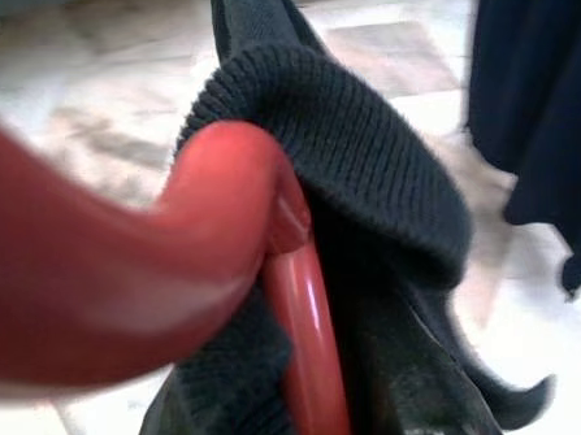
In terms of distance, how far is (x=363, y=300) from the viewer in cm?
7.3

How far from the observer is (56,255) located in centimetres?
4.9

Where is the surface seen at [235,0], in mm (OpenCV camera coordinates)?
(-10, -41, 100)

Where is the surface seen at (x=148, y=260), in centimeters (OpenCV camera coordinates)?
(-1.5, 0.5, 5.7)

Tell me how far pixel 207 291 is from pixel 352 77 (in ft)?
0.112

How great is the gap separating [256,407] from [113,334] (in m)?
0.019

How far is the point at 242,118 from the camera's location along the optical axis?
0.222 ft

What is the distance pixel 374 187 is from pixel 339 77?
0.015 metres

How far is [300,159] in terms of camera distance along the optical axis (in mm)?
69

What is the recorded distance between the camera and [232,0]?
10.1 centimetres

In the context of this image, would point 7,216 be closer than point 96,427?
Yes

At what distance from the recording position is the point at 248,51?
0.068 meters

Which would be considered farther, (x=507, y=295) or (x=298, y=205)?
(x=507, y=295)

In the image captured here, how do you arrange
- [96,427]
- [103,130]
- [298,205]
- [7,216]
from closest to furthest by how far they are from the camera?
1. [7,216]
2. [298,205]
3. [96,427]
4. [103,130]

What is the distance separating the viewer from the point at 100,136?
3.848 ft

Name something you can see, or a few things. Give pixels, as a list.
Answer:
- red hanger (308, 361)

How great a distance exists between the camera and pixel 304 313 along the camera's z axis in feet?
0.212
